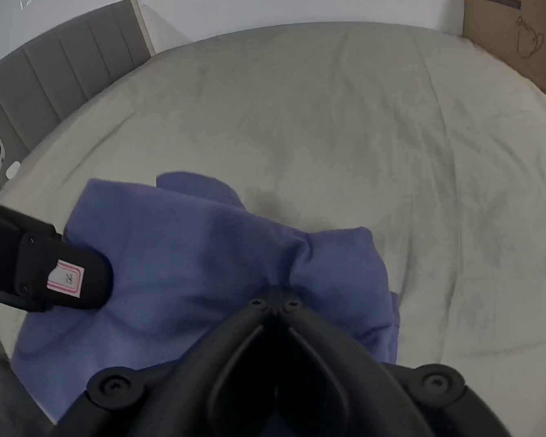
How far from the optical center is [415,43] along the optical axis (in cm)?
39.9

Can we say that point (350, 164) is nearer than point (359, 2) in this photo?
Yes

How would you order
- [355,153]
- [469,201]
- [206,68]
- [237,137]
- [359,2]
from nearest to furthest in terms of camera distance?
[469,201] < [355,153] < [237,137] < [206,68] < [359,2]

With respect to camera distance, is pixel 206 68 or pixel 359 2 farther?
pixel 359 2

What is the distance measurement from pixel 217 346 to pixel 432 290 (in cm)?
11.6

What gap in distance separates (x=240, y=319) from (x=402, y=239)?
0.108 m

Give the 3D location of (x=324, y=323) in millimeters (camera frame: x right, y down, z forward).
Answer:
(19, 39, 79)

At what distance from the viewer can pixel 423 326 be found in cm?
10.2

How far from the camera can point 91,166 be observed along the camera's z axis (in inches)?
10.23

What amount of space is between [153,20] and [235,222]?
1315mm

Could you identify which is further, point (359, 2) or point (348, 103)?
point (359, 2)

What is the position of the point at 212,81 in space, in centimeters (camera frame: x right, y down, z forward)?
(-10.8, -23.9, 35.3)

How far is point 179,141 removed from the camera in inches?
9.56

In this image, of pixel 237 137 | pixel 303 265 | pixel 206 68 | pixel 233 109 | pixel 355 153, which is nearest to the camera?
pixel 303 265

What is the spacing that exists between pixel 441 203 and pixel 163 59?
3.157ft

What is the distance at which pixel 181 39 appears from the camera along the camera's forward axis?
85.3 cm

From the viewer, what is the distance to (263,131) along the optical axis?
0.734 feet

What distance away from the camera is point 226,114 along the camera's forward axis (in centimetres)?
26.1

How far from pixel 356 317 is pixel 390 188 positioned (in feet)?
0.331

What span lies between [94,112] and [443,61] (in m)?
0.830

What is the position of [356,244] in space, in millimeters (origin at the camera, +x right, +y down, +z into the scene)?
(42, 14, 111)

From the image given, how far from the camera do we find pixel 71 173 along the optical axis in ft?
0.873

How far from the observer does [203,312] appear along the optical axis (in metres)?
0.112
